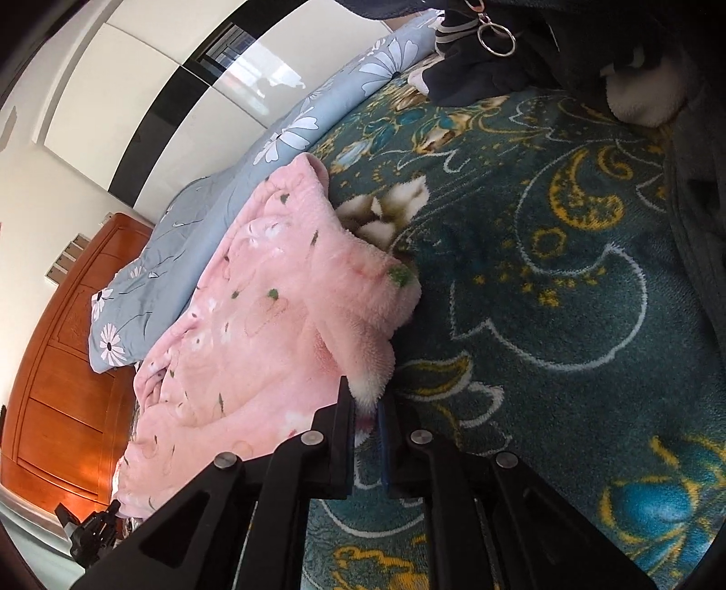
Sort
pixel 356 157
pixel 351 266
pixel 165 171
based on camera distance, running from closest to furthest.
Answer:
pixel 351 266, pixel 356 157, pixel 165 171

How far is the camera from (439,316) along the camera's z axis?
12.7 cm

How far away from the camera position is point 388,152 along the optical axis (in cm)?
24.5

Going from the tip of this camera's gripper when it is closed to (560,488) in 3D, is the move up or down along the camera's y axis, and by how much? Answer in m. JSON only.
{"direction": "down", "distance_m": 0.024}

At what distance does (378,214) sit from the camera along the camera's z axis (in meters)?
0.20

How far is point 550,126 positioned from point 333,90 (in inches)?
19.14

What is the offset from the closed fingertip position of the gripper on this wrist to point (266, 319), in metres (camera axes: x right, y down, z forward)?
(-0.071, -0.031, 0.066)

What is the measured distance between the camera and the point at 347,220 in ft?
0.76

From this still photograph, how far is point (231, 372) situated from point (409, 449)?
0.19 metres

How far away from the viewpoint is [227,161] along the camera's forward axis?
1480 mm

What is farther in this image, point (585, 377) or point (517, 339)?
point (517, 339)

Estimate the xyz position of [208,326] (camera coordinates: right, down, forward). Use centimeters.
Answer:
(-21.6, 2.0, 35.1)

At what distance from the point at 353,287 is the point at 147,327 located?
3.107 feet

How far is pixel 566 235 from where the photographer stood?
3.79 inches

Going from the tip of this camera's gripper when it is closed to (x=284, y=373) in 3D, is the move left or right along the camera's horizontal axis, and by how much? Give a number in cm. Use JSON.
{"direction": "left", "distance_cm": 4.6}

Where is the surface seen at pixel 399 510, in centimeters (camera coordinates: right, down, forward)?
(1.6, 8.7, 9.9)

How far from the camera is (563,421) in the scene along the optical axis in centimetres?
7.4

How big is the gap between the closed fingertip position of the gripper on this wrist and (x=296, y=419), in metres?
0.04

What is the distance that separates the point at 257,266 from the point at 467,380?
28.0 centimetres

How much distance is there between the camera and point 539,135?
0.12m

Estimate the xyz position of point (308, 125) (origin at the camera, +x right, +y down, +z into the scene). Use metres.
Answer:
(-0.104, -0.363, 0.447)

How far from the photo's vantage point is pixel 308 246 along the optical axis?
172mm

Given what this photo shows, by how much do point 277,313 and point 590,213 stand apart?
199 millimetres

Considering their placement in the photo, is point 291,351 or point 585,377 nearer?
point 585,377

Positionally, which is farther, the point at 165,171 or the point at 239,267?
the point at 165,171

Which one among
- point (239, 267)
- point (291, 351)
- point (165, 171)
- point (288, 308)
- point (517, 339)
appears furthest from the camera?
point (165, 171)

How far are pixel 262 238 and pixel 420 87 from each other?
0.24 m
